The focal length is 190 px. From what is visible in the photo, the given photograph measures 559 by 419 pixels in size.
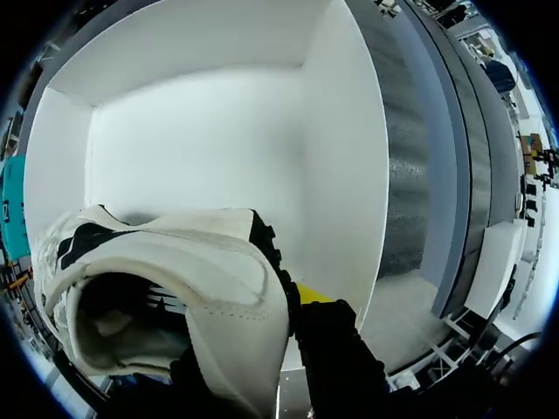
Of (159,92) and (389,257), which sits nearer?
(159,92)

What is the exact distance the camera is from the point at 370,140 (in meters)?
0.094

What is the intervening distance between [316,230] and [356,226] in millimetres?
81

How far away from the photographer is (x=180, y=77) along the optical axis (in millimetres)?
179

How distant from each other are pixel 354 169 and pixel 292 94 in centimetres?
15.3

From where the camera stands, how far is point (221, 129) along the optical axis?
0.199 m

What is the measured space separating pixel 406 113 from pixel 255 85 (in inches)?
10.00

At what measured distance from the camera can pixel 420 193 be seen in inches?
9.87

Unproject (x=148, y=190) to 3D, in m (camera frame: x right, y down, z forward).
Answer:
(-0.169, -0.030, 0.198)

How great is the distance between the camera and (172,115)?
188mm

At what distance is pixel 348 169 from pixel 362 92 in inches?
2.24

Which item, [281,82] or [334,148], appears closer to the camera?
[334,148]

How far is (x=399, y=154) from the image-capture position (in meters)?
0.236

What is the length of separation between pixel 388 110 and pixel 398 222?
0.598 feet

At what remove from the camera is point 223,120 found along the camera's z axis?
197 mm

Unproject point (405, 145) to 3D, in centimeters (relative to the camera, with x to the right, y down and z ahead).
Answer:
(21.0, -11.3, 23.5)

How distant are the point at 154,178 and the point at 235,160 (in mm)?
112

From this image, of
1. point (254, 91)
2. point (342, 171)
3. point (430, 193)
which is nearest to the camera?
point (342, 171)

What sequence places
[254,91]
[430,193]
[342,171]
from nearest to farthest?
1. [342,171]
2. [254,91]
3. [430,193]

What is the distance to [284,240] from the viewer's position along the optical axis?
0.735 ft

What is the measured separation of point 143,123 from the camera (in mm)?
183

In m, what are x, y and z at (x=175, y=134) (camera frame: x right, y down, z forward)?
(-0.131, -0.100, 0.193)
